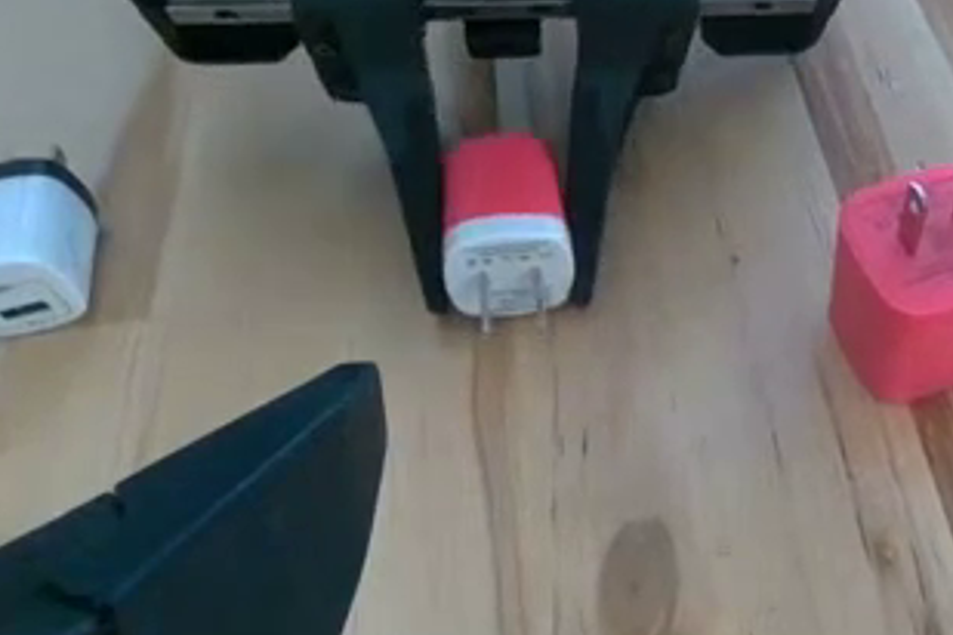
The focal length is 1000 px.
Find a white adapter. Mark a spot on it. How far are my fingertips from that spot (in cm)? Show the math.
Where the fingertips would meet: pixel (725, 395), depth ≈ 10.9 cm
White adapter: pixel (13, 282), depth ≈ 24.3 cm
Ahead = object depth − fingertip depth = 24.3 − 10.9 = 13.4 cm
Right of the fingertips ≈ -16.1 cm
Down from the fingertips ≈ -0.5 cm
Distance = √(ahead² + right² + down²) = √(13.4² + (-16.1)² + (-0.5)²) = 21.0 cm
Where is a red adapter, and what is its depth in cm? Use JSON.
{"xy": [932, 269], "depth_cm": 20.2}
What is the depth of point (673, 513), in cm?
21.5
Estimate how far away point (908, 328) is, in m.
0.201
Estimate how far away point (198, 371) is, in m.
0.247
